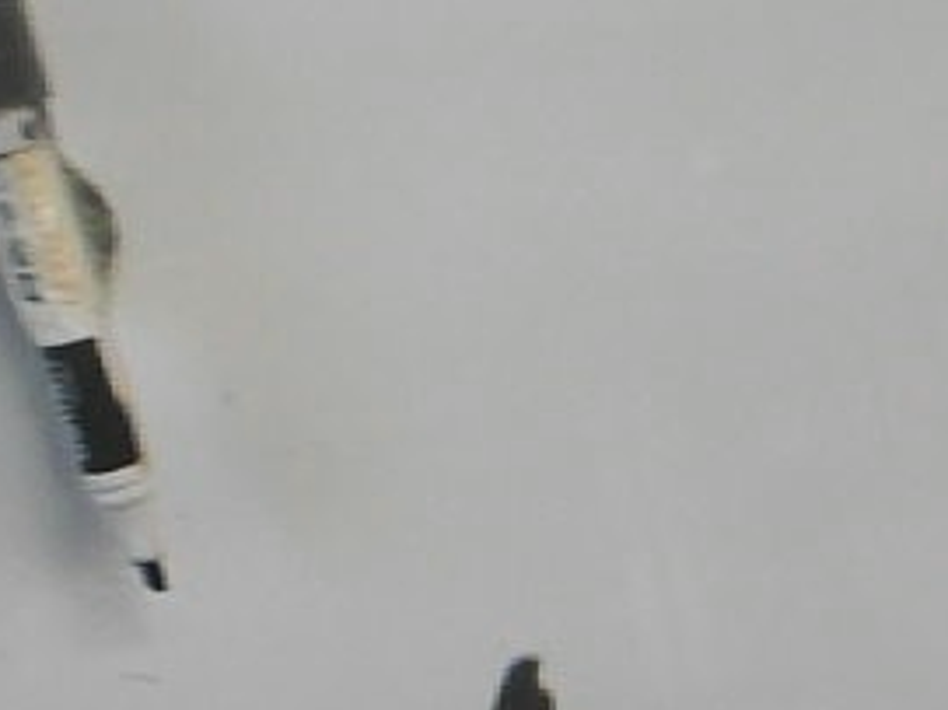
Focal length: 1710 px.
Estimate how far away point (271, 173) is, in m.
0.372
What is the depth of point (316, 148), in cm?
37.3
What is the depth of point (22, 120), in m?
0.333
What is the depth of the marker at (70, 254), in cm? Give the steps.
True span ≈ 2.4 cm
Edges: (0, 280), (112, 239)
Span in the image = √((112 - 0)² + (280 - 239)²) = 119 px
Distance = focal length × true span / span in the image = 1710 × 2.4 / 119 = 34.5 cm
